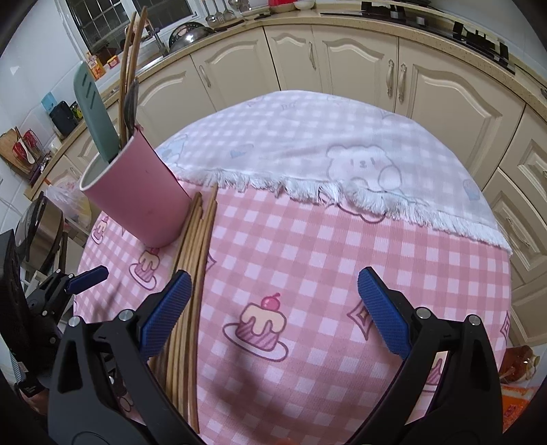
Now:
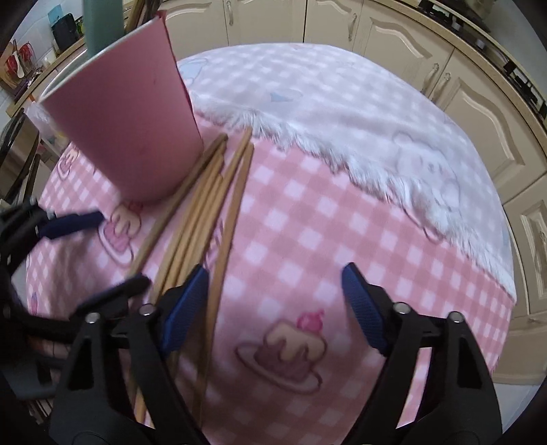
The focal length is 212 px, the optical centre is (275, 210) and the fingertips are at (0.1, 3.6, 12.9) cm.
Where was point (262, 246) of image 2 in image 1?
[233, 256]
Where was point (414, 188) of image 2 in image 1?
[341, 187]
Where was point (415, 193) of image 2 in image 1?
[344, 191]
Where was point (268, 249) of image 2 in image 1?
[237, 258]
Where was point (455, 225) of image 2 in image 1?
[394, 203]
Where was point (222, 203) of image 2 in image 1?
[204, 235]
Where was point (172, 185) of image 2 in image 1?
[175, 231]
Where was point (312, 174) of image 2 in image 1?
[262, 202]
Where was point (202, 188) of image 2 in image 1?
[191, 229]
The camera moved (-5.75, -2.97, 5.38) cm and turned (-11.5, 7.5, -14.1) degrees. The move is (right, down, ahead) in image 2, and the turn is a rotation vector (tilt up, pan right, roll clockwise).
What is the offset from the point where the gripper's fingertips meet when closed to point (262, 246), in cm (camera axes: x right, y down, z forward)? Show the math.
Match in image 1: (233, 256)
Lens distortion: small
Without the rotation = (233, 256) rotated by (11.5, -7.5, 14.1) degrees = (199, 199)
Disparity in x = 199 - 262 = -63 px
Pixels from centre = 199 - 275 = -76 px
Depth = (focal length * move right - pixels from centre * move ahead) / disparity = (212 * (-5.75) - (-76) * 5.38) / (-63) = (-1219 - (-408.88)) / (-63) = -810.12 / (-63) = 12.9 cm
Right of the camera = (x - centre x) * depth / focal length = (262 - 275) * 12.9 / 212 = -0.8 cm
Down from the camera = (y - centre y) * depth / focal length = (246 - 210) * 12.9 / 212 = 2.2 cm
Offset = (right, down, depth) - fingertips = (-0.8, 2.2, 12.9) - (0.1, 3.6, 12.9) = (-0.9, -1.4, 0.0) cm
Would closing now pinch that exact spot? maybe
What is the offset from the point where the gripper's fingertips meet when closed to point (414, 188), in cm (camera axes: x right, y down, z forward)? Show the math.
Match in image 1: (341, 187)
Lens distortion: too large to triangulate
Estimated depth ~ 13.1 cm
Right of the camera ~ 10.2 cm
Down from the camera ~ -1.6 cm
Offset = (right, down, depth) - fingertips = (10.2, -1.6, 13.1) - (0.1, 3.6, 12.9) = (10.1, -5.2, 0.2) cm
Would closing now pinch that exact spot? no
